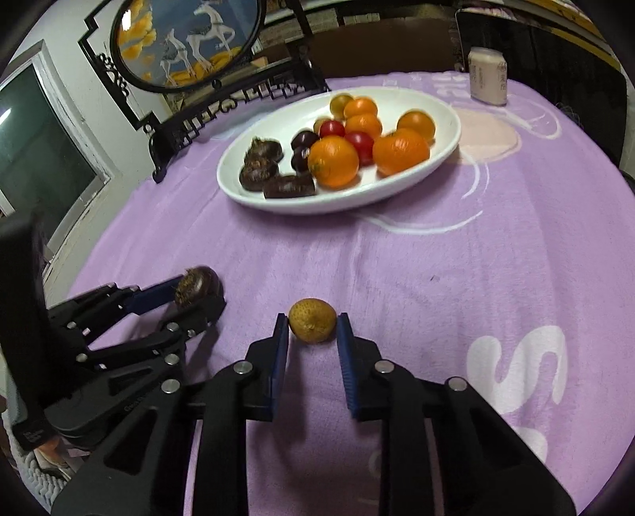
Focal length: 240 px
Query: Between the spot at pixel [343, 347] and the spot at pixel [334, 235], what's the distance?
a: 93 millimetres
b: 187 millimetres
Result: a: 93 millimetres
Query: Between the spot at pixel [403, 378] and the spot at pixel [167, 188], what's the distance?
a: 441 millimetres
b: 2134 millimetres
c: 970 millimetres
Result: a: 441 millimetres
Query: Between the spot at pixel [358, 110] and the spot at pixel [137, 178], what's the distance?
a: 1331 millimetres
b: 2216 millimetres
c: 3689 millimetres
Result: a: 1331 millimetres
